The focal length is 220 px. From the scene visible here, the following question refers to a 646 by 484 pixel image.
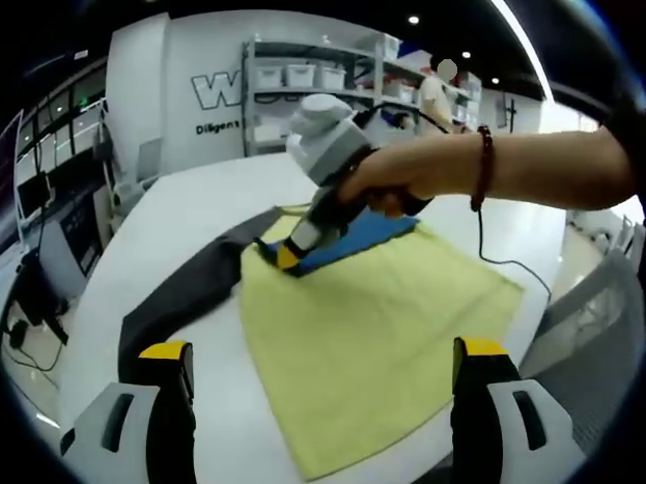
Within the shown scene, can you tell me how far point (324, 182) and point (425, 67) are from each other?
4401 millimetres

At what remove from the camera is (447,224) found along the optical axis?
420 mm

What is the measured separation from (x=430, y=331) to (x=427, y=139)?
18.9cm

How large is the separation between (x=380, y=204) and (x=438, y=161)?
0.071 m

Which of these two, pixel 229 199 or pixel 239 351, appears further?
pixel 229 199

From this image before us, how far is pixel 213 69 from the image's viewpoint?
1.716 m

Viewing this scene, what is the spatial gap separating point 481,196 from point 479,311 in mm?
157

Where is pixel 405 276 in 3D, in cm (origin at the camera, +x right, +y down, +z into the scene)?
(11.1, 4.6, 28.0)

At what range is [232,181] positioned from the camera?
647 mm

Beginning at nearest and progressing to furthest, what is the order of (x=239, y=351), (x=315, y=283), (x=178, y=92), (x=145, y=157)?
1. (x=239, y=351)
2. (x=315, y=283)
3. (x=145, y=157)
4. (x=178, y=92)

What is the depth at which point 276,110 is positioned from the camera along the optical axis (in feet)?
7.657

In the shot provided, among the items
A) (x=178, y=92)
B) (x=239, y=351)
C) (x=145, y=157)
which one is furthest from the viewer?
(x=178, y=92)

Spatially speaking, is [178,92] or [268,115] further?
[268,115]

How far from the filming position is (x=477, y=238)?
1.221 feet

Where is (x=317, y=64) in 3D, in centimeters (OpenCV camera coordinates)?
(-7.1, -235.0, 222.7)

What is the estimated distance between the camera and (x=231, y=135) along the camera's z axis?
2.248m

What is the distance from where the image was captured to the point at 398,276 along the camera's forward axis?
0.922 feet

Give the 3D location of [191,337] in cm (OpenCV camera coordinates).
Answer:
(-14.2, 10.3, 19.1)

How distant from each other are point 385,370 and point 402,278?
13.6 cm

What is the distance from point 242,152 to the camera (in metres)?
2.407

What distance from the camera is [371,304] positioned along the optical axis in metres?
0.241

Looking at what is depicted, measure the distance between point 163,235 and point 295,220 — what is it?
279 mm
